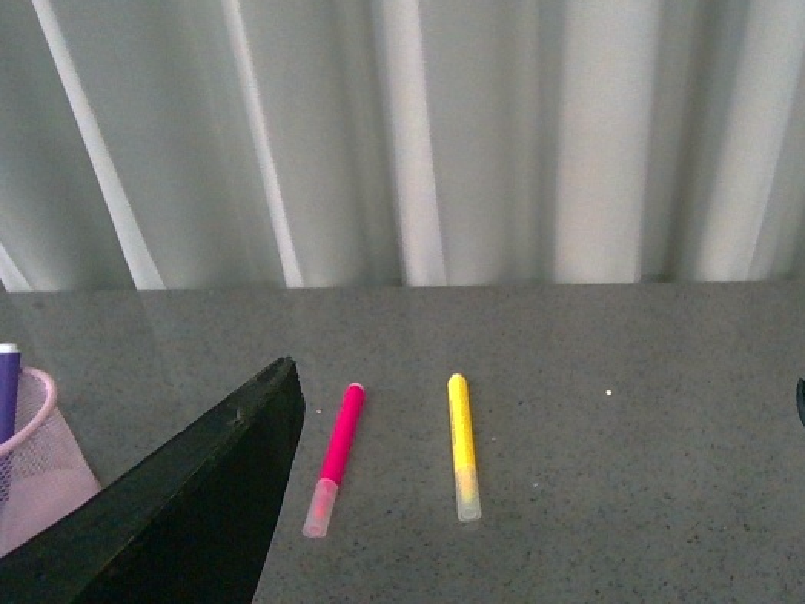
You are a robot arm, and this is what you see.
Q1. Calculate the end-effector-frame translation, excluding approach, that aligns the gripper with the pink pen at <332, 469>. Give it in mm. Answer in JSON. Use signs: + is left and down.
A1. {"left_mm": 122, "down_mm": 285}

Q2. how much further forward from the fingertips to the pink pen at <332, 469>
Give it in mm. Answer in JSON.
A2. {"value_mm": 217}

